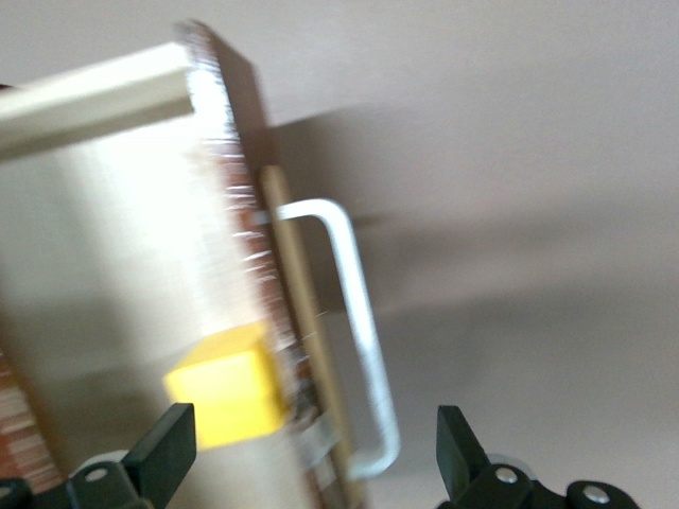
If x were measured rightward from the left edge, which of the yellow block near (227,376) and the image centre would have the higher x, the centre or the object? the centre
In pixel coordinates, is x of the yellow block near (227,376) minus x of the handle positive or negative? negative
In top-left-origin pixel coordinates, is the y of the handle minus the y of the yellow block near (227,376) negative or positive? positive
